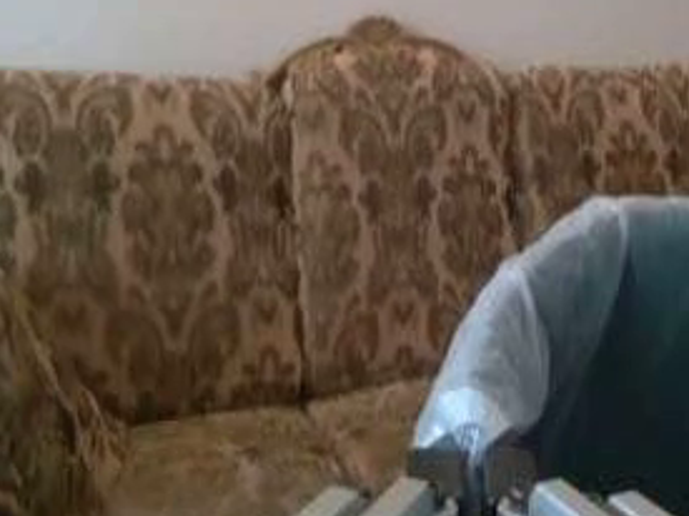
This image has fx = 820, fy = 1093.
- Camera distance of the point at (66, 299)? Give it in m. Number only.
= 1.6
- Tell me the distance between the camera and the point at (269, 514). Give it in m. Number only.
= 1.2
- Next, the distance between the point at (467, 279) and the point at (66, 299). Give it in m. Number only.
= 0.8
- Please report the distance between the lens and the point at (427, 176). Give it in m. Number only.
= 1.8
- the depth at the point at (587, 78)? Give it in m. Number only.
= 1.9
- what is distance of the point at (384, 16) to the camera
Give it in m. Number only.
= 2.0
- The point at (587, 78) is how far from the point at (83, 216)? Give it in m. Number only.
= 1.2
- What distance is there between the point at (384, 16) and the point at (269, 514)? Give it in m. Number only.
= 1.1
